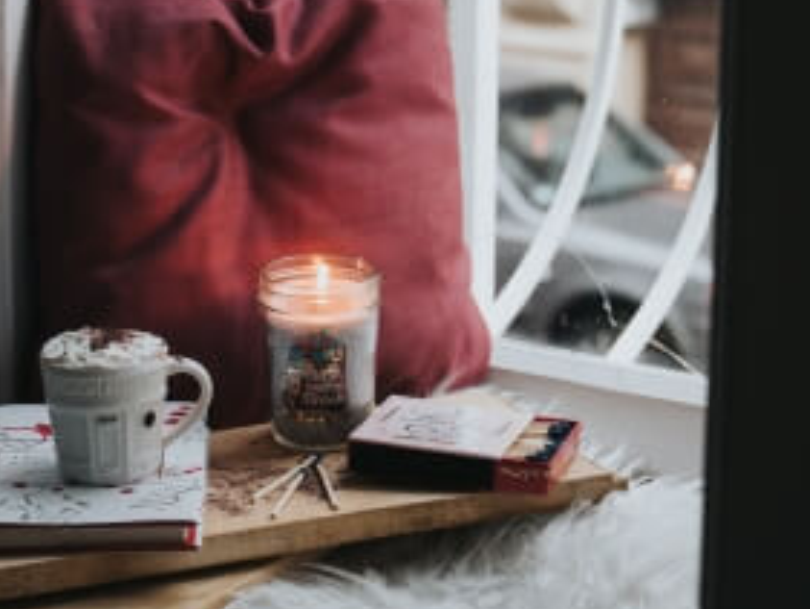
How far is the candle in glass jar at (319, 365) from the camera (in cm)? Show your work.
Endpoints: (317, 253), (329, 452)
Actual size ≈ 15.3 cm
Apparent size = √((329 - 317)² + (452 - 253)²) = 199 px
Focal length ≈ 1910 px
Distance = focal length · actual size / apparent size = 1910 · 15.3 / 199 = 146.8 cm
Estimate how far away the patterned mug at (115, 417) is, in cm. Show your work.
Endpoints: (43, 398), (213, 398)
Actual size ≈ 11.6 cm
Apparent size = 213 - 43 = 170 px
Distance = focal length · actual size / apparent size = 1910 · 11.6 / 170 = 130.3 cm
